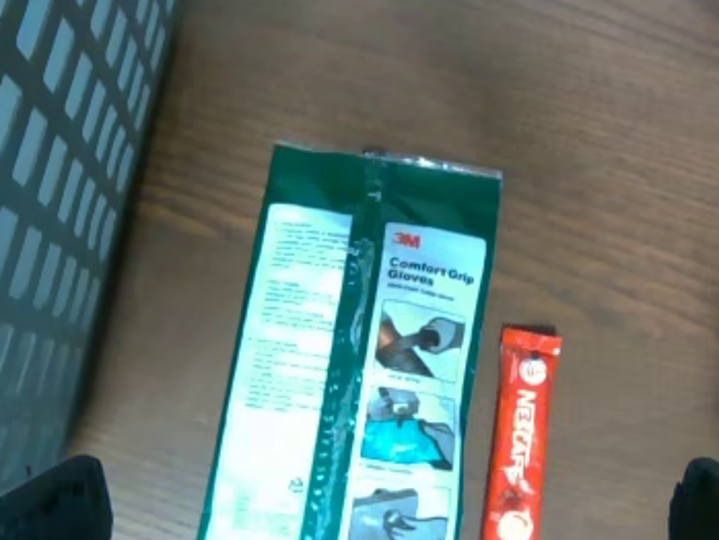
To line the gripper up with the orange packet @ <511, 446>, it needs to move 6.9 cm to the right.
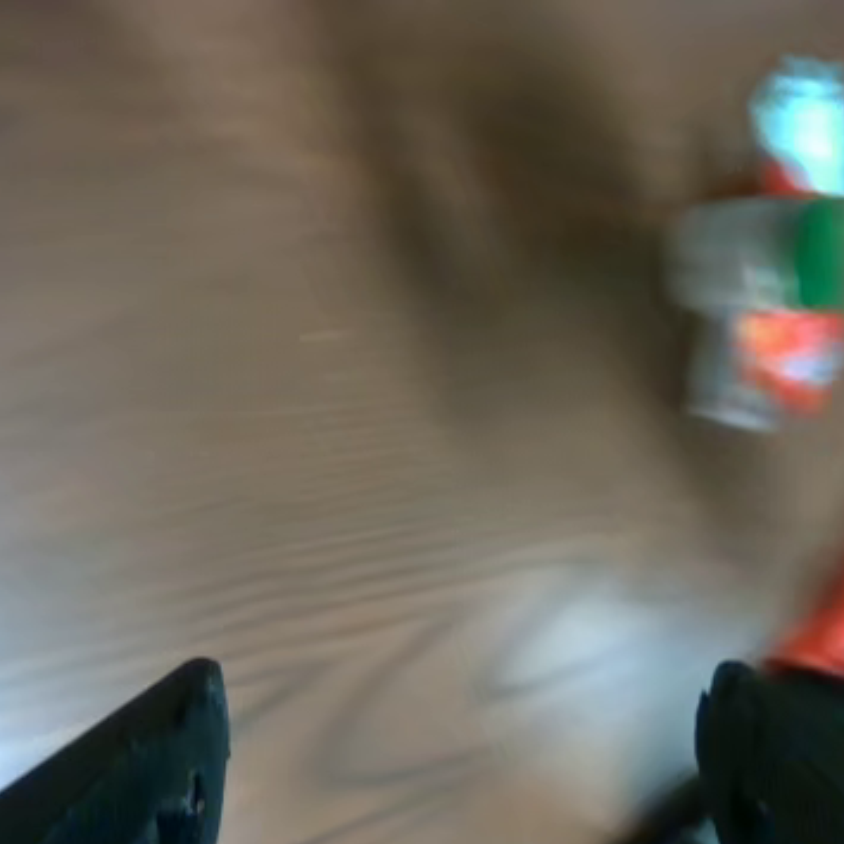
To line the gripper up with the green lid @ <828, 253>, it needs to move 20.0 cm to the right.
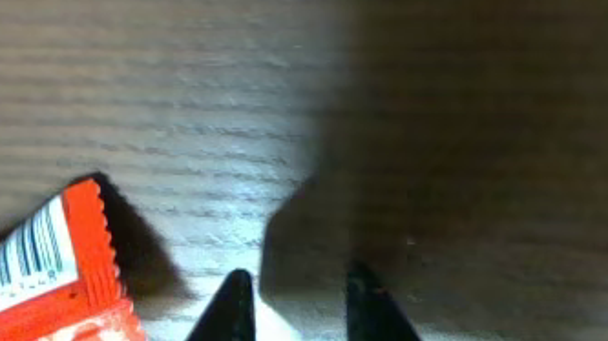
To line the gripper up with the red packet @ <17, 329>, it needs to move 4.7 cm to the left.
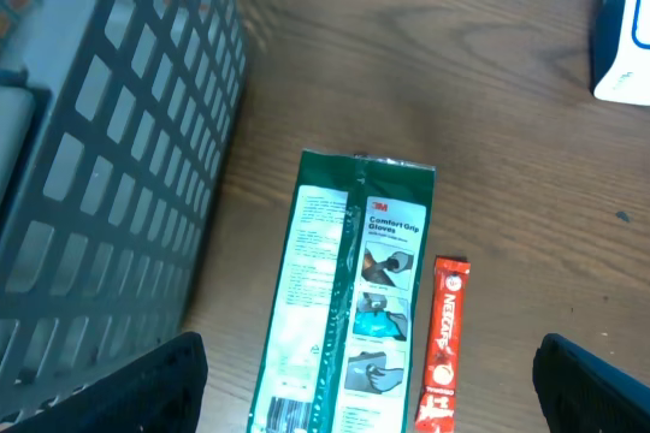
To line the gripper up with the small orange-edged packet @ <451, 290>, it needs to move 8.1 cm to the right.
